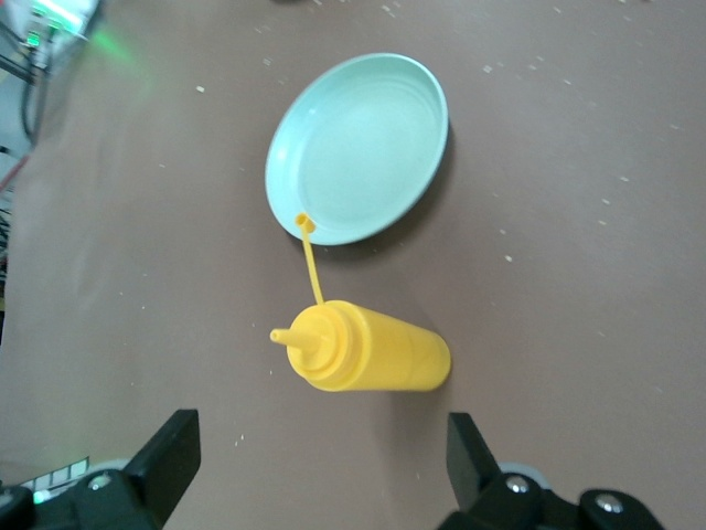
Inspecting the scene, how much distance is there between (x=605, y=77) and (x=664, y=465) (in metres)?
0.271

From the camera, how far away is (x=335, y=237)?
388 millimetres

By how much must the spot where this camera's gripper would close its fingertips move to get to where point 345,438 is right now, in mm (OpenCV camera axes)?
(3, 82, 188)

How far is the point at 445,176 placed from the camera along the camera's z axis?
371 mm

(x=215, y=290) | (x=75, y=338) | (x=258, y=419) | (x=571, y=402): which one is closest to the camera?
(x=571, y=402)

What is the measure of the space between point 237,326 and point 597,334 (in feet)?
1.085

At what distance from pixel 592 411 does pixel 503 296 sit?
0.095 meters

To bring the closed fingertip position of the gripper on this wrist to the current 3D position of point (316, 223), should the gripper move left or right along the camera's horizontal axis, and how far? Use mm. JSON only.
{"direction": "left", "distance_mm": 28}

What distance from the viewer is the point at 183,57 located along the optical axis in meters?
0.660

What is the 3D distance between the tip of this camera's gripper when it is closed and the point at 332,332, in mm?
52

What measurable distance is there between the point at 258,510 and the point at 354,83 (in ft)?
1.377

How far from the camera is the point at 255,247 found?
467 millimetres

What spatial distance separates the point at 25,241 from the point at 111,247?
29.0 cm

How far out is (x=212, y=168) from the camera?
0.546 meters

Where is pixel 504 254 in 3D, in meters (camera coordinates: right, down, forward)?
(0.114, -0.009, 0.327)

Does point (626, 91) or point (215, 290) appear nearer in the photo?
point (626, 91)

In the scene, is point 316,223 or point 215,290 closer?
point 316,223

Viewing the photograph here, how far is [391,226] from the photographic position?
1.265 feet

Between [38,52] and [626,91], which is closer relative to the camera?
[626,91]

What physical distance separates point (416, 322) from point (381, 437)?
0.312 feet

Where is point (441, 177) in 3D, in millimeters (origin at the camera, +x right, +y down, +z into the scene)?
(75, -78, 372)

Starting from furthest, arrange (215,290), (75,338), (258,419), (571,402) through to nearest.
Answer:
1. (75,338)
2. (215,290)
3. (258,419)
4. (571,402)

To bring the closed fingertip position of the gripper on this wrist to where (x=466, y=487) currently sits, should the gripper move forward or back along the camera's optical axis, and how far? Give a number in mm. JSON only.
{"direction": "back", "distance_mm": 41}

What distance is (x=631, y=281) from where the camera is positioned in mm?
279

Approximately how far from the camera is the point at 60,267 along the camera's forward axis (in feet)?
2.225

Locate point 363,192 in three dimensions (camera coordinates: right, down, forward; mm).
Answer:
(7, -70, 406)

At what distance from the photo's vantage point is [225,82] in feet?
1.914
